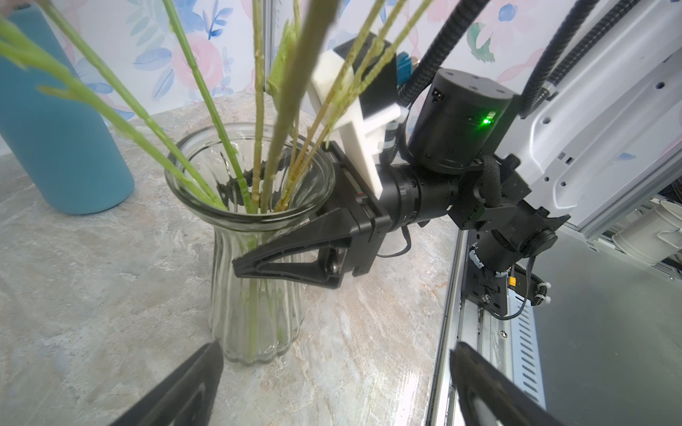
Does point [52, 48] lie farther from the camera than point [522, 42]? Format: JSON
=> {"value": false}
Need depth of point [372, 336] from the camera. Answer in millimetres. No need to be exact. Format: JSON
=> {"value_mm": 314}
Compute the depth of point [179, 63] in camera coordinates. Answer in millimetres. No need to be exact. Format: JSON
=> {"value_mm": 577}
the depth at point [599, 168] (millimetres)? No need to be exact. Format: JSON
=> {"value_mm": 282}
Tell me the distance between point [372, 336] and point [66, 264]. Answer in millimetres. No need to be exact. Format: JSON
=> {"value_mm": 388}
